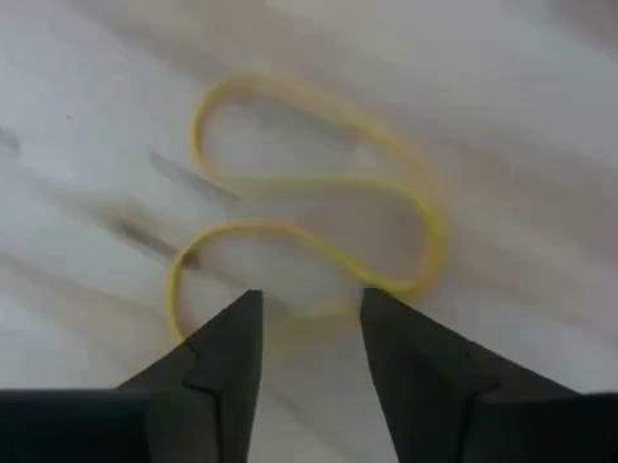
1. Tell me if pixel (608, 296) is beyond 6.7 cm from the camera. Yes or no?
Yes
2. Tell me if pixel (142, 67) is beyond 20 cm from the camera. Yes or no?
No
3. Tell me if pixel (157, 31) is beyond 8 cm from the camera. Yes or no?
Yes
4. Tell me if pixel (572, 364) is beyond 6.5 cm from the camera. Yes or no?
Yes
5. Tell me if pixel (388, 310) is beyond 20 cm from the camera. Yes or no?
No
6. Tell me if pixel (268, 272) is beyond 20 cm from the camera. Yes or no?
No
